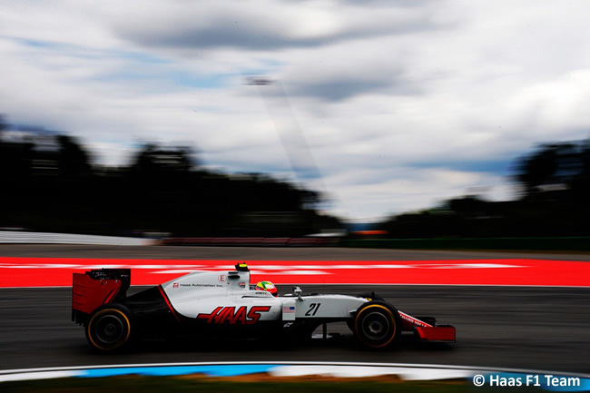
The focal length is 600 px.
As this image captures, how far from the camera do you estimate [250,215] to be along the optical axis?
44.8 m

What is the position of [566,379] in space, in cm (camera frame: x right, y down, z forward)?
(229, 155, 502)

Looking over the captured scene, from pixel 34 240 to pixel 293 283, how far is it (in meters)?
22.7

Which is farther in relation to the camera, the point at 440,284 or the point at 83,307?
the point at 440,284

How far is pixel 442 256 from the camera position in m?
23.9

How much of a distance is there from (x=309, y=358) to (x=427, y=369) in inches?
45.3

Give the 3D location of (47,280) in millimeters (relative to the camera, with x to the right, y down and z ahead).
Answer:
(-5740, 1959, 13812)

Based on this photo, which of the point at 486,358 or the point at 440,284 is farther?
the point at 440,284

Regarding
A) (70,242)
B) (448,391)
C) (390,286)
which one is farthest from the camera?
(70,242)

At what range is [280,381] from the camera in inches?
195

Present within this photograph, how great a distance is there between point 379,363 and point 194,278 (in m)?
2.11

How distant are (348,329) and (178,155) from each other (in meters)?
66.3

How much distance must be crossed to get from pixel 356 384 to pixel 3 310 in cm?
673

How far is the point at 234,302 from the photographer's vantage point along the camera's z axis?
6066 mm

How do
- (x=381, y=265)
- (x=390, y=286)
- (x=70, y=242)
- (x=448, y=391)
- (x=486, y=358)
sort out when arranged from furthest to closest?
1. (x=70, y=242)
2. (x=381, y=265)
3. (x=390, y=286)
4. (x=486, y=358)
5. (x=448, y=391)

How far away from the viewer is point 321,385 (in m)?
4.82

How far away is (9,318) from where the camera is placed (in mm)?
8586

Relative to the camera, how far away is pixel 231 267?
56.4 ft

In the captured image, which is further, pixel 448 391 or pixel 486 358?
pixel 486 358

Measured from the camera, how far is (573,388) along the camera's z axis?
15.6ft

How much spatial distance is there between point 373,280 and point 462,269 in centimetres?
461

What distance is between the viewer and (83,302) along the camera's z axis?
20.4 feet

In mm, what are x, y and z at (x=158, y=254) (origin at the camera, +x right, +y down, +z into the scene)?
(-5627, 2393, 24516)
